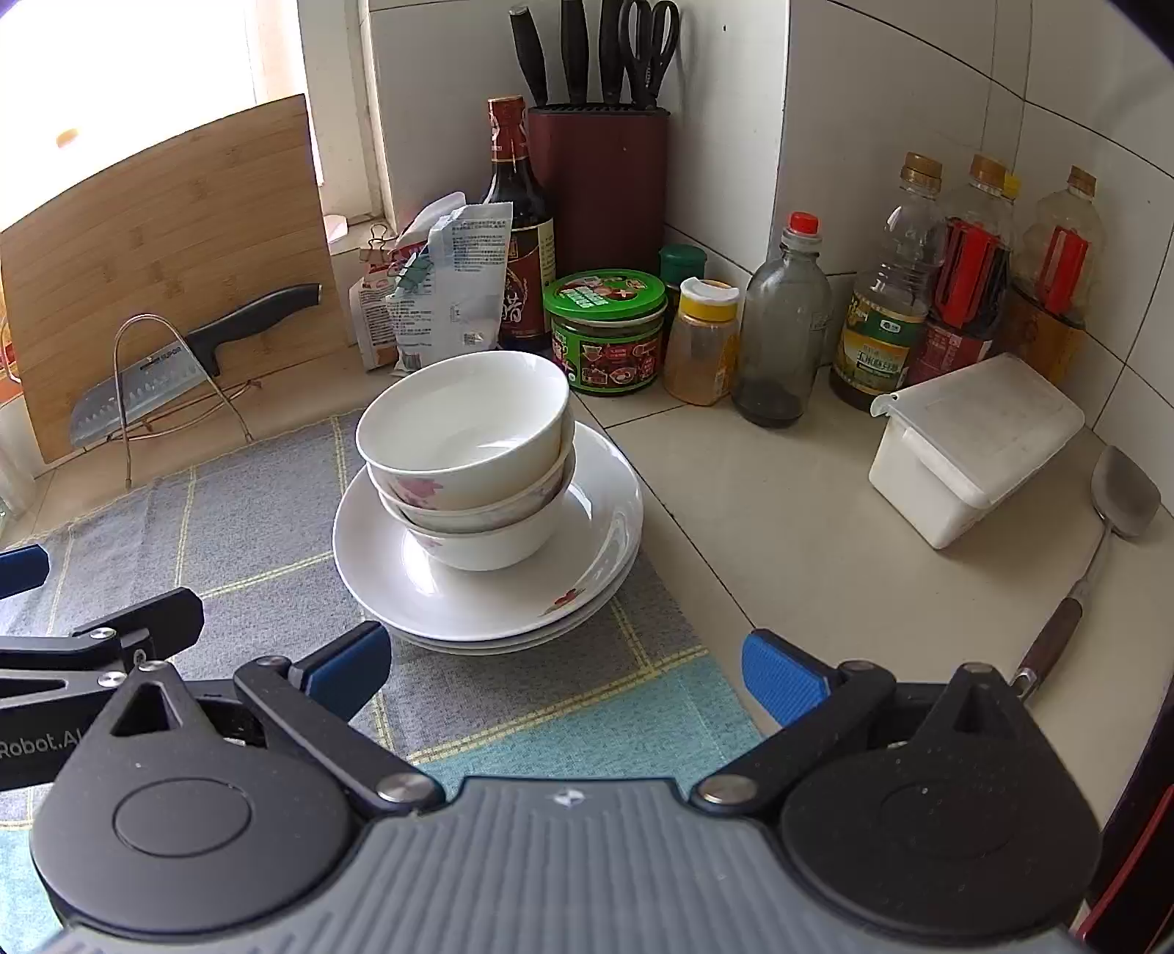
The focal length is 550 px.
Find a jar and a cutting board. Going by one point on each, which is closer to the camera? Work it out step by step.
Jar: pixel (605, 316), depth ≈ 40.1 cm
Cutting board: pixel (210, 220), depth ≈ 35.1 cm
Compare the depths: 35.1 < 40.1
Answer: cutting board
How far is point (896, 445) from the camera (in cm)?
33.4
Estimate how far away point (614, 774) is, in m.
0.242
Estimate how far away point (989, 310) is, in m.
0.356
